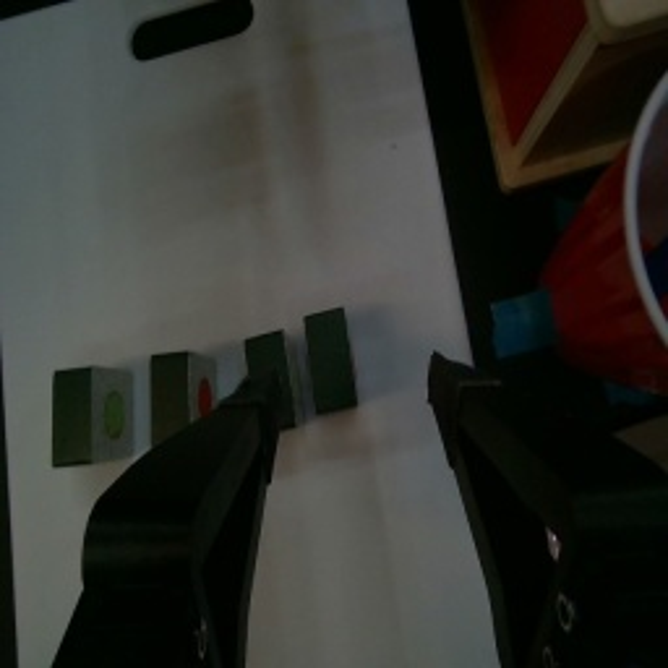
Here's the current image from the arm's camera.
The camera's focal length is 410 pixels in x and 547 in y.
**Question:** What distance is the point at (131, 358) from the camera at (inches)? Roughly is fine.
**Answer:** 9 inches

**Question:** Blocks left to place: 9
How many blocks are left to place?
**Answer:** There are 9 blocks left to place.

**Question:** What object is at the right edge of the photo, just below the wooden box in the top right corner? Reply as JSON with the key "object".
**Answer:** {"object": "cup"}

**Question:** does the camera sit more than 6.6 inches from the point at (210, 538)
**Answer:** no

**Question:** what is distance of the board @ (288, 157) to the camera
Give it in inches. Roughly is fine.
**Answer:** 9 inches

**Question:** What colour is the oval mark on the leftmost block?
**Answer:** The oval mark is green.

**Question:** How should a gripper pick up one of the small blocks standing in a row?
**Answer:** Grip its opposite sides gently

